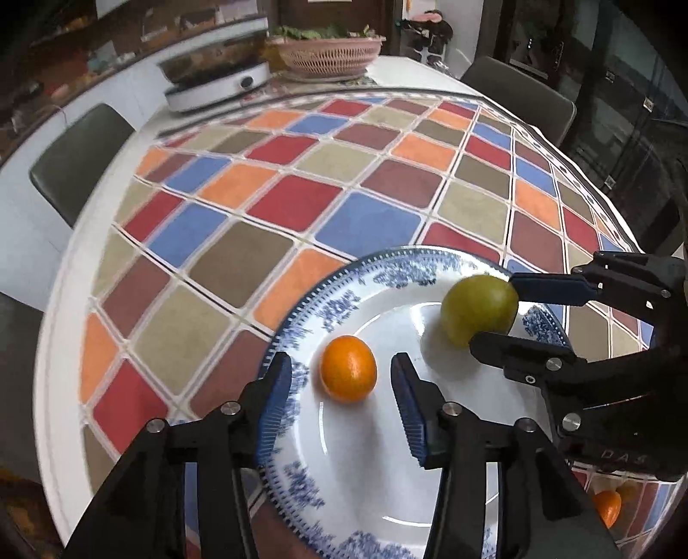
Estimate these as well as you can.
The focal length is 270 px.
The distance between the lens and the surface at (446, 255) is 17.7 cm.
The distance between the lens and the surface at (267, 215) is 21.9 cm.
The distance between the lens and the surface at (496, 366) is 11.1 cm.
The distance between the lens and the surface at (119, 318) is 16.9 cm.
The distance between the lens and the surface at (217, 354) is 15.7 cm.
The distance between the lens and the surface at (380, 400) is 14.1 cm.
